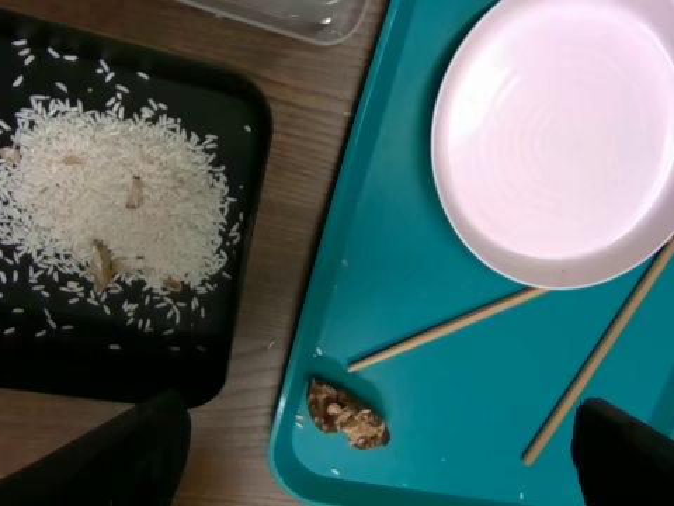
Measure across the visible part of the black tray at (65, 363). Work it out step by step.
Real size ≈ 20.4 cm
Edge pixels: (63, 394), (105, 40)
Size in the image = √((105 - 63)² + (394 - 40)²) = 356 px
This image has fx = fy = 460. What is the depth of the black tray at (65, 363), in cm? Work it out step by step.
Distance from the camera = focal length × real size / size in the image = 460 × 20.4 / 356 = 26.4 cm
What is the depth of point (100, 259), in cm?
25.7
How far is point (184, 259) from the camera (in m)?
0.271
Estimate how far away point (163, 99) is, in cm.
25.0
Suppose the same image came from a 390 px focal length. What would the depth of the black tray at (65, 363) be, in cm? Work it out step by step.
Distance from the camera = focal length × real size / size in the image = 390 × 20.4 / 356 = 22.3 cm
